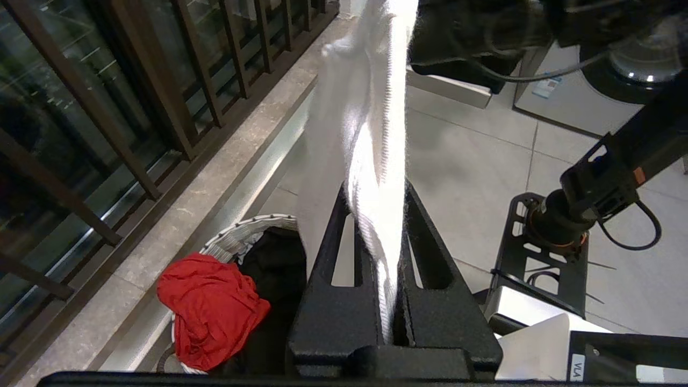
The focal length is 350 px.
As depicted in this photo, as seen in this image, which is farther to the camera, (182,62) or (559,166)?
(559,166)

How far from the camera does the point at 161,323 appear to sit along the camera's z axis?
85.3cm

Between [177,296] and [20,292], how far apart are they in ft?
0.936

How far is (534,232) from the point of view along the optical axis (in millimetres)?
674

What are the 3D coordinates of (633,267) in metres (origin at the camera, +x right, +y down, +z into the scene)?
(1.063, 0.240, 1.273)

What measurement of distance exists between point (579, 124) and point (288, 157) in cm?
133.4

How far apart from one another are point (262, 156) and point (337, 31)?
61.6cm

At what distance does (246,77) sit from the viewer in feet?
3.339

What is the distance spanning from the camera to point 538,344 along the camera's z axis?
0.389 metres

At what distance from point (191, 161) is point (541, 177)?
4.388 feet

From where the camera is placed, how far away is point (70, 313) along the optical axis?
0.723 m

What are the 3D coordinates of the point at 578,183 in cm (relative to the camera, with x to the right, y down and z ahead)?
(38.6, -3.1, 57.2)

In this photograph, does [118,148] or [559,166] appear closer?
[118,148]

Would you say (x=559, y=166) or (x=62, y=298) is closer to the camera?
(x=62, y=298)

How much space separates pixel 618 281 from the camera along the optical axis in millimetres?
1244

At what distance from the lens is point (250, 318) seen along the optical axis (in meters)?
0.695

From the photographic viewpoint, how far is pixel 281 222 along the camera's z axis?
0.805 m
